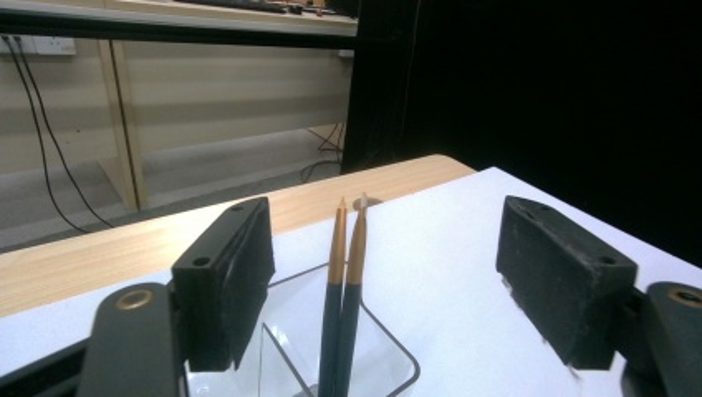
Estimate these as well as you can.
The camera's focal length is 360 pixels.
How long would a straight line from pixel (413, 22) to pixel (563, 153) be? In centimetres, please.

~68.5 centimetres

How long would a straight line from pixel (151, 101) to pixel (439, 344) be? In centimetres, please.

~132.9 centimetres

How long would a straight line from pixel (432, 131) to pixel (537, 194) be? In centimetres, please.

~100.7 centimetres

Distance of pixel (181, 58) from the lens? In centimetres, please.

It's about 125.4 centimetres away.

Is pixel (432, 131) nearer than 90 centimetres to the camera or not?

no

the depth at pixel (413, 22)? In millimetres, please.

Close to 1291 millimetres.

